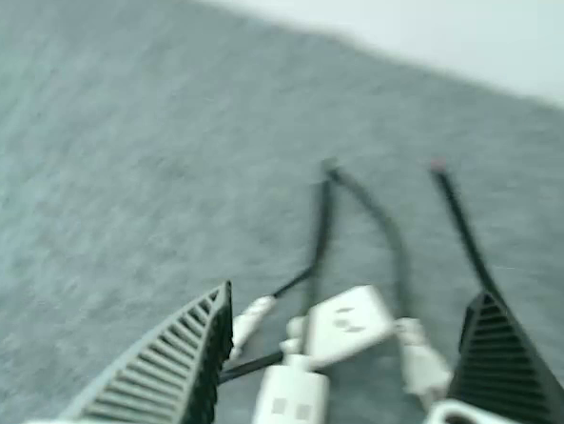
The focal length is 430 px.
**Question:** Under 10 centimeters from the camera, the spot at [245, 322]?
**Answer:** nope

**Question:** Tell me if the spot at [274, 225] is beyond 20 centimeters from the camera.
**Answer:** yep

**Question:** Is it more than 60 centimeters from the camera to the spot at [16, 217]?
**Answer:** nope

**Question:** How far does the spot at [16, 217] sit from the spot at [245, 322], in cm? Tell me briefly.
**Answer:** Best guess: 15.5 centimeters.

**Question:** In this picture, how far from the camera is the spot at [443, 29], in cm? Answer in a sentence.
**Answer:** The spot at [443, 29] sits about 36.5 centimeters away.

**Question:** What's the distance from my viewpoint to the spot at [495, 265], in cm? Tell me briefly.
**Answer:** 28.9 centimeters.

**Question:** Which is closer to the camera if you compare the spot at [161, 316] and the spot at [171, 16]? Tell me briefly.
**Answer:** Should be the spot at [161, 316].

